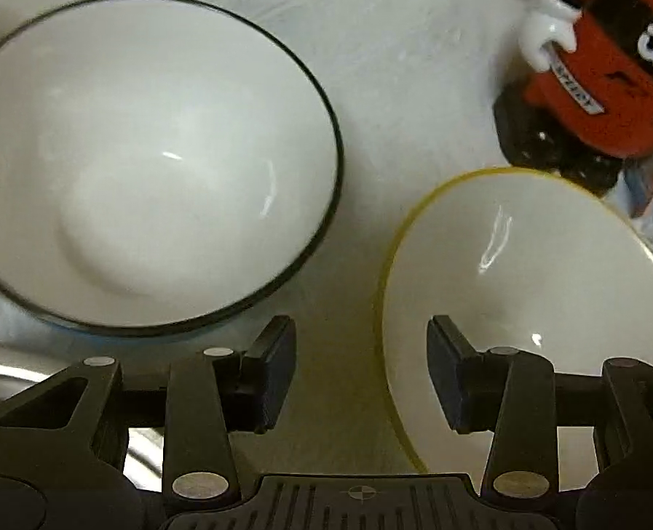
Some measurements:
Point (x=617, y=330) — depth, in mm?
232

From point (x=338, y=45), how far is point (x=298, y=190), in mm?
118

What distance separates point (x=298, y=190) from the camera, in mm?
197

